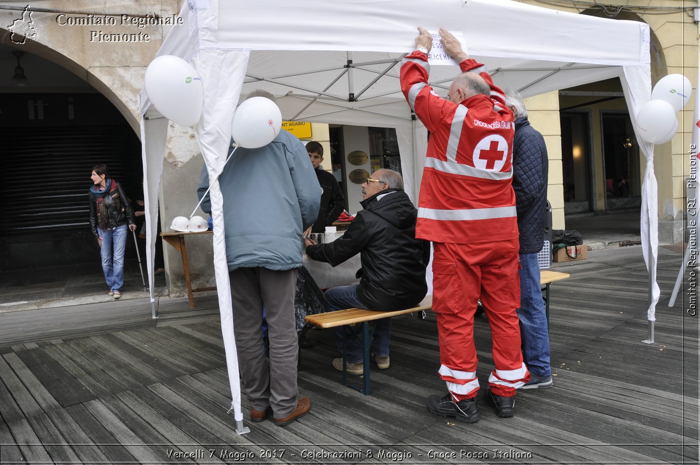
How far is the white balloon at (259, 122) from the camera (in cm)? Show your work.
Edges: (256, 96), (256, 148)
Actual size ≈ 27.7 cm
Size in the image = 148 − 96 = 52 px
Focal length ≈ 520 px
Distance from the camera = focal length × actual size / size in the image = 520 × 27.7 / 52 = 277.0 cm
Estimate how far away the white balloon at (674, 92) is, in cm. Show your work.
Edges: (656, 82), (689, 99)
Actual size ≈ 29.6 cm
Size in the image = √((689 − 656)² + (99 − 82)²) = 37 px
Distance from the camera = focal length × actual size / size in the image = 520 × 29.6 / 37 = 416.0 cm
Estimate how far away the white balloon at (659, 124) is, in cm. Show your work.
Edges: (656, 99), (656, 144)
Actual size ≈ 33.9 cm
Size in the image = 144 − 99 = 45 px
Distance from the camera = focal length × actual size / size in the image = 520 × 33.9 / 45 = 391.7 cm
